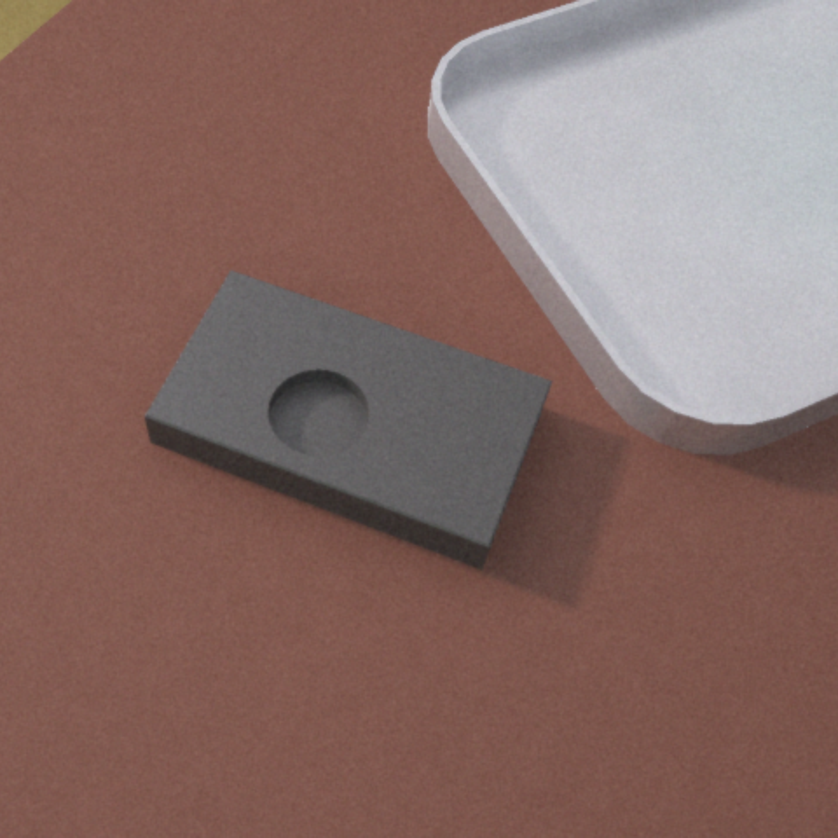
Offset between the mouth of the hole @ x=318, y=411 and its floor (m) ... 0.005 meters
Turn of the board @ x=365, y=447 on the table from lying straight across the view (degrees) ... 20°
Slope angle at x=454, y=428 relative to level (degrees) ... 0°
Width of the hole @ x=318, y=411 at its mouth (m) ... 0.024 meters
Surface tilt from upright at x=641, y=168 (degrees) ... 90°
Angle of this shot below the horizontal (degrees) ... 58°
